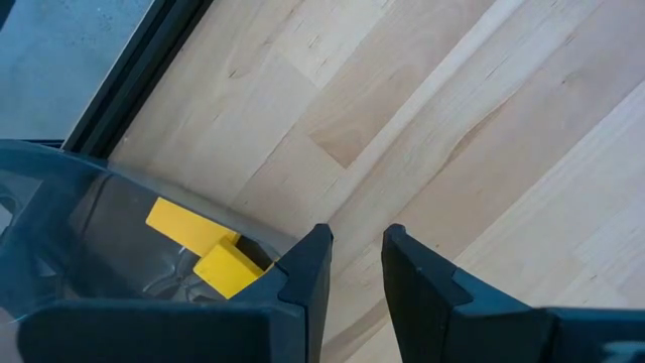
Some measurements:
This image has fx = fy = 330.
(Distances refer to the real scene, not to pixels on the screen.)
Give an estimate of the distance between the point at column 345, row 320 and the point at column 607, row 154. -> Approximately 20 cm.
What's the depth of the point at column 65, row 43 in this frame? -> Approximately 109 cm.
What's the depth of the point at column 607, row 154 in this frame? -> Approximately 19 cm.
What's the camera depth reading for the point at column 512, row 40? -> Approximately 20 cm.
From the camera, how far is the point at column 324, row 340? -> Approximately 24 cm.
